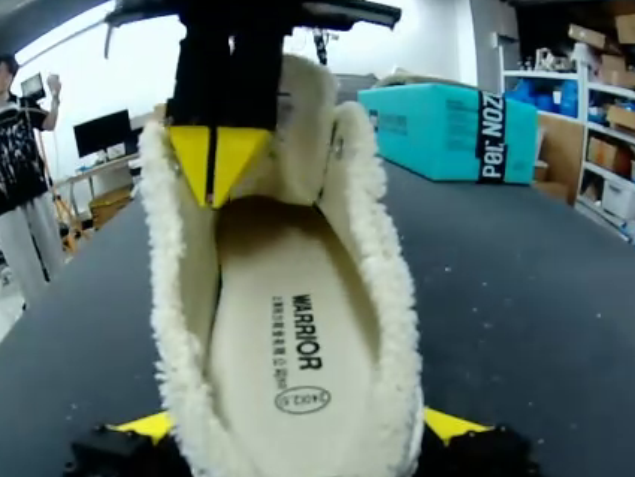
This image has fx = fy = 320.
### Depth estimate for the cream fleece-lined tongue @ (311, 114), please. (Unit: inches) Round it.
The camera is 5 in from the cream fleece-lined tongue @ (311, 114).

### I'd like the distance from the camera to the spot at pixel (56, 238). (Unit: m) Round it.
About 1.36 m.

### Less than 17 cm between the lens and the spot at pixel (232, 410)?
yes

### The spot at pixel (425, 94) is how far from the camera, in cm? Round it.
About 41 cm from the camera.

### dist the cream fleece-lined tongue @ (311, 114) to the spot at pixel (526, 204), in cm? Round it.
About 37 cm, straight-line.

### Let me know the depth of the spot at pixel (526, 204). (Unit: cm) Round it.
Its depth is about 36 cm.

